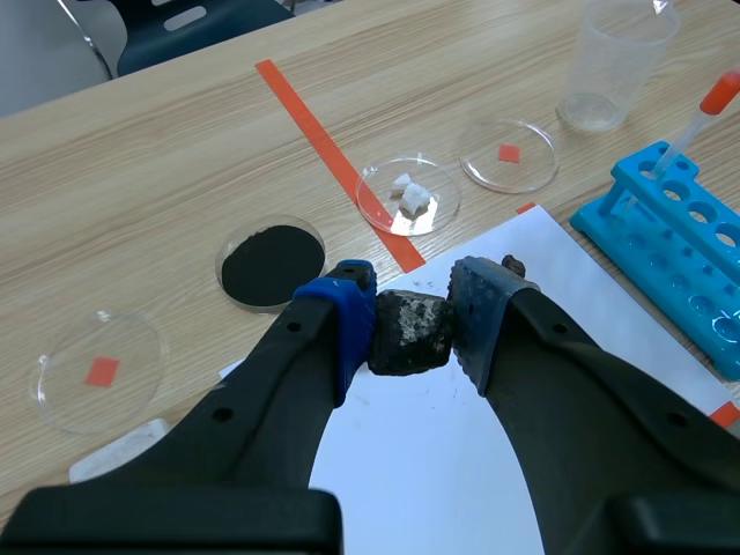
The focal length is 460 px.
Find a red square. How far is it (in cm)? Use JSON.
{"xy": [104, 369], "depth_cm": 33.3}
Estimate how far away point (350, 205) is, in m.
0.406
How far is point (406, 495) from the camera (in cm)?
28.4
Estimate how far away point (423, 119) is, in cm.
46.0
